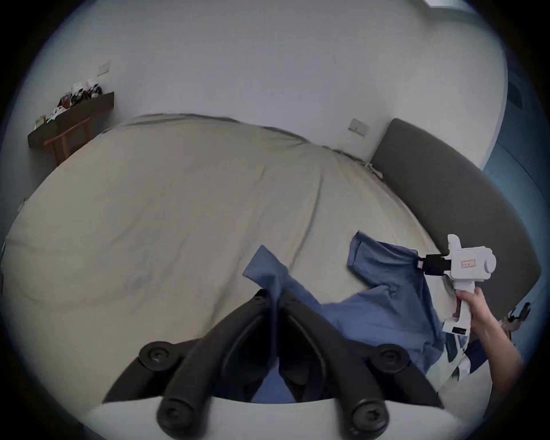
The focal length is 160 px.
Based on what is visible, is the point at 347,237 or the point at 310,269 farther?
the point at 347,237

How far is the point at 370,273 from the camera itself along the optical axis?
0.34m

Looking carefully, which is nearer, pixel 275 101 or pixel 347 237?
pixel 347 237

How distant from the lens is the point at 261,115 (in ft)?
3.16

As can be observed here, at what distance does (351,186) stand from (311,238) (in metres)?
0.47

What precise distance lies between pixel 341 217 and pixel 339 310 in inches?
12.09

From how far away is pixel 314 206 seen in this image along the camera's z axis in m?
0.48

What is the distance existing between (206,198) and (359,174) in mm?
899

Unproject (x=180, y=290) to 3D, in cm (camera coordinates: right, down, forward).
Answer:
(-15.0, 11.0, 21.4)

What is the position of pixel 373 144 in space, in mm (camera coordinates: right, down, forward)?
(829, -647, 1125)

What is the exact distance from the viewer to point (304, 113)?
0.97m

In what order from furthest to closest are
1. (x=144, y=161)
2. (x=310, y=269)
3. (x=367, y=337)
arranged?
1. (x=144, y=161)
2. (x=310, y=269)
3. (x=367, y=337)

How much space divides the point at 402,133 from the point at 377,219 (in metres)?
0.86

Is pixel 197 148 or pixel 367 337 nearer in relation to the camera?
pixel 367 337

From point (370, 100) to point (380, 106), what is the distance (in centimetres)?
10.9

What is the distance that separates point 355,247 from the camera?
391 mm

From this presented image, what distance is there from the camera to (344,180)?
72.4 cm

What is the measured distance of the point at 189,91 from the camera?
0.77m

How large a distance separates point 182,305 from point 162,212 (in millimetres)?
207

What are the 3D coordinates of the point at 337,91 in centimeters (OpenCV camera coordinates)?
(43.1, -89.5, 84.1)

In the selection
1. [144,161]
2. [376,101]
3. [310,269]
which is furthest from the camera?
[376,101]

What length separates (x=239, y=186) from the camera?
44.4cm

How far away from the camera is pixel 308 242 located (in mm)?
371
